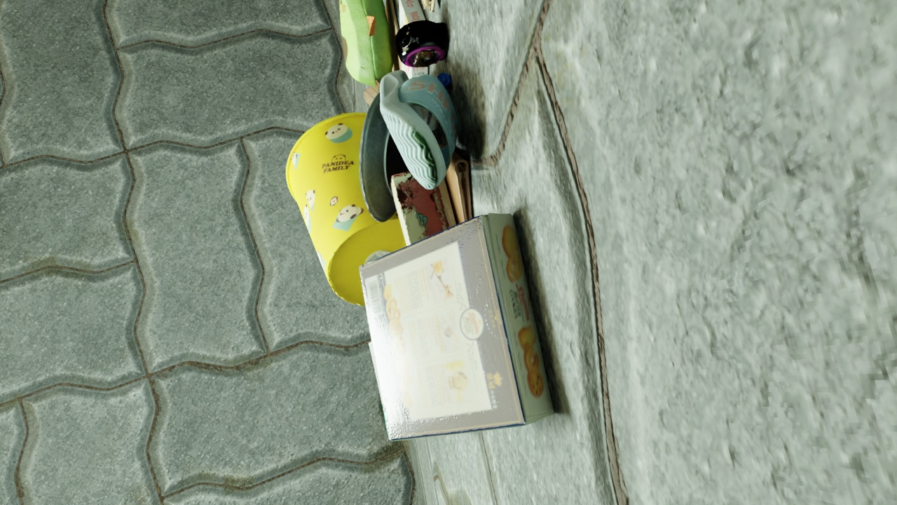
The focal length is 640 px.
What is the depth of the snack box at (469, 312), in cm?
60.1
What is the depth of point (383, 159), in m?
0.853
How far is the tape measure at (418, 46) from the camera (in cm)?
73.9
